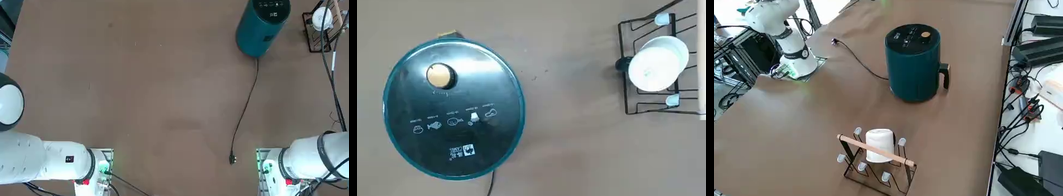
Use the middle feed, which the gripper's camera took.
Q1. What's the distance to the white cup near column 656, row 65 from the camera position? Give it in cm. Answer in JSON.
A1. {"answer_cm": 43.7}

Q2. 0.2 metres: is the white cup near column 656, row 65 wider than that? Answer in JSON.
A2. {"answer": false}

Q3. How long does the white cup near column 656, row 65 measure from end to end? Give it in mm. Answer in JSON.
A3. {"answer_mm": 135}

